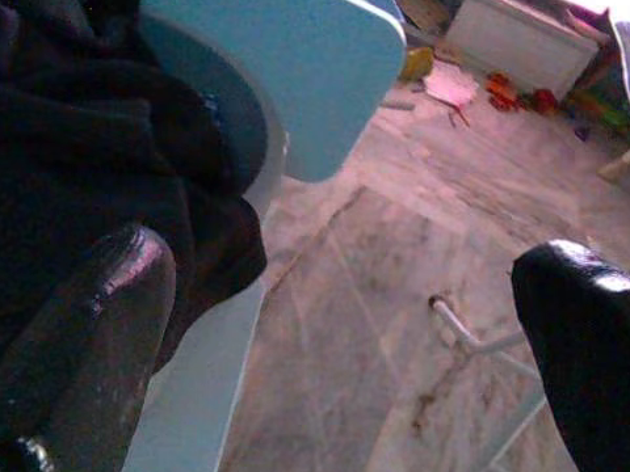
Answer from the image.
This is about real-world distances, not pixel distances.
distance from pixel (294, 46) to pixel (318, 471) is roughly 25 inches
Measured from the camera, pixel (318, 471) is 32 inches away.
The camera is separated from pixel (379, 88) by 19 inches.
